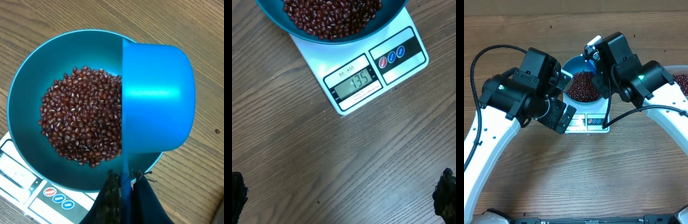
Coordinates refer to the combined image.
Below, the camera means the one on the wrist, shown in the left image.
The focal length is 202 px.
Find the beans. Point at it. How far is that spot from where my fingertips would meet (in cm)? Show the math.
Where the fingertips would meet: pixel (132, 185), depth ≈ 9.5 cm
Beans: pixel (81, 118), depth ≈ 24.3 cm
Ahead = object depth - fingertip depth = 24.3 - 9.5 = 14.8 cm
Right of the fingertips ≈ -6.1 cm
Down from the fingertips ≈ -2.6 cm
Straight-line distance = sqrt(ahead^2 + right^2 + down^2) = sqrt(14.8^2 + (-6.1)^2 + (-2.6)^2) = 16.2 cm
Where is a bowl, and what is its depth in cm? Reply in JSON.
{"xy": [25, 87], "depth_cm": 21.2}
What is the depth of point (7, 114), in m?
0.186
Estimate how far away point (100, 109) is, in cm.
25.1
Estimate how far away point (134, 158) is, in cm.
23.0
